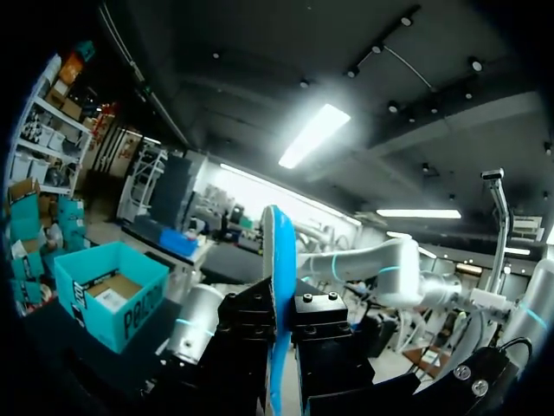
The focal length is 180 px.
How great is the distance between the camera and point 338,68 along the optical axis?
1491mm

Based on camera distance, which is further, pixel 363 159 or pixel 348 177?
pixel 348 177

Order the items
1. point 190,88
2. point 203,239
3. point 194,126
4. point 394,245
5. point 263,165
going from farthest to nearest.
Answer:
point 263,165
point 194,126
point 190,88
point 203,239
point 394,245

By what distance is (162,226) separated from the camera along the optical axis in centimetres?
146.9

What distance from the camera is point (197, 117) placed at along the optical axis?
11.358 ft

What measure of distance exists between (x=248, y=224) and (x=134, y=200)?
305.2 centimetres

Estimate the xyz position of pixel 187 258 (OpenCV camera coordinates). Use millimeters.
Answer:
(-758, 364, 1292)

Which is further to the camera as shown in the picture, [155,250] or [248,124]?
[248,124]

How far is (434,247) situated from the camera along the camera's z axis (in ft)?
14.44

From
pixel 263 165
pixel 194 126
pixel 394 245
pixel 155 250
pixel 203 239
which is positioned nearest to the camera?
pixel 394 245

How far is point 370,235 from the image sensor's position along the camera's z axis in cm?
521.1

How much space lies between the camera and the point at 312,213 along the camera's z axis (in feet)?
16.67

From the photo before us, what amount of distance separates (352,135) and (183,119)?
329.0 centimetres

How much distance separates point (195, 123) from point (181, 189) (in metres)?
2.72

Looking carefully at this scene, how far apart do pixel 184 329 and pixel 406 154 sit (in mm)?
3361

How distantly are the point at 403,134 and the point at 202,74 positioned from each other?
3024mm

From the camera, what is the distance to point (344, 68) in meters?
1.47

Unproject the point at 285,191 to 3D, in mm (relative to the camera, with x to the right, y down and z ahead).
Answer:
(80, -603, 5014)

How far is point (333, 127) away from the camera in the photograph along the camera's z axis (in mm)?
1839

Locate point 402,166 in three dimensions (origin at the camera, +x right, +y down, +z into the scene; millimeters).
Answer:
(2128, -815, 2653)

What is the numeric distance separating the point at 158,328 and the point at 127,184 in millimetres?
4670

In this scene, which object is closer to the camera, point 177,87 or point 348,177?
point 177,87

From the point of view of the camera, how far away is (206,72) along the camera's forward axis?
202.4cm
